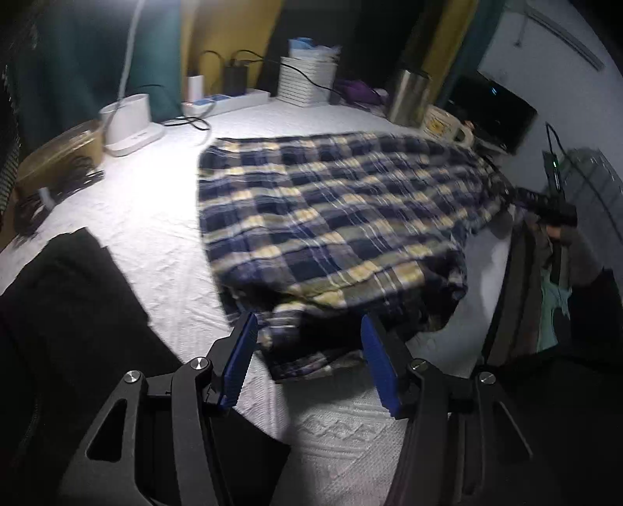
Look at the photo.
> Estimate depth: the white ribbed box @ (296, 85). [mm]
434 millimeters.
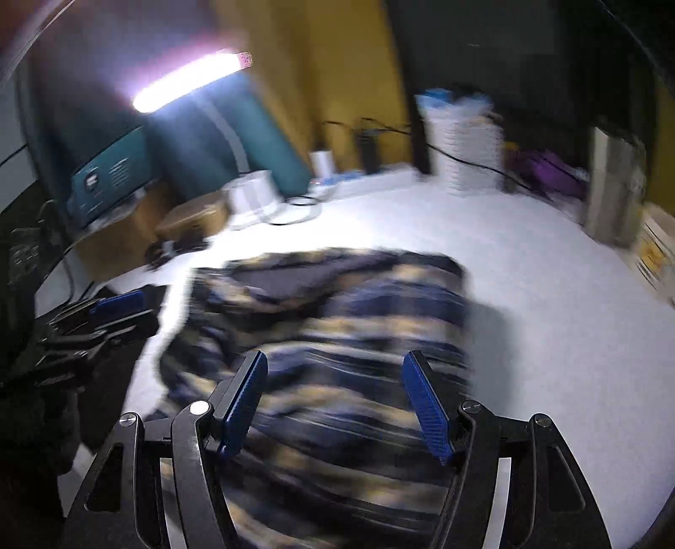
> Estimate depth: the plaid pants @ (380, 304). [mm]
178 millimeters.
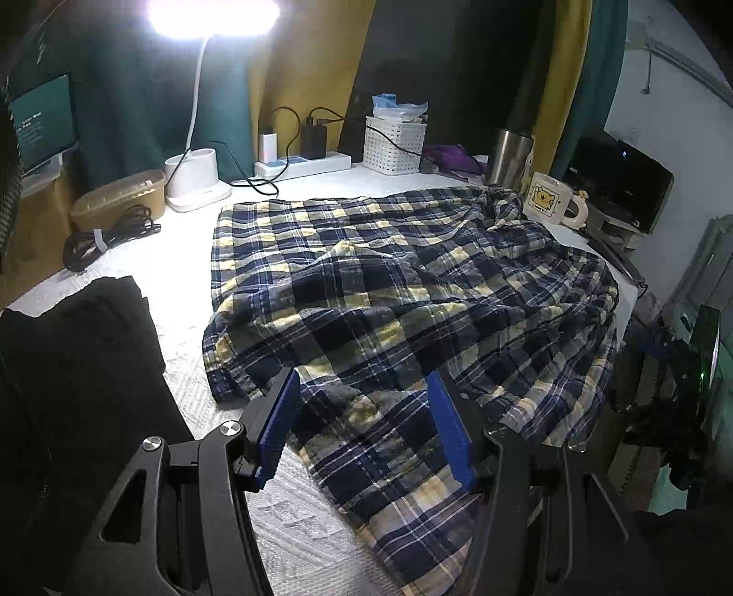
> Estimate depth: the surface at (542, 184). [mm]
449 millimeters.
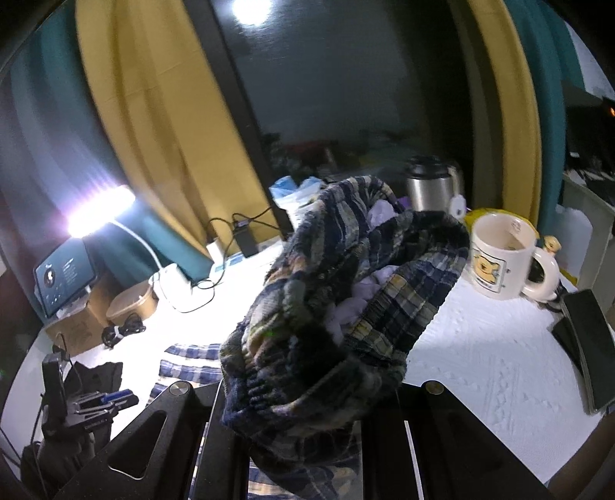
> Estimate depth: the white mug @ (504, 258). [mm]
214 millimeters.
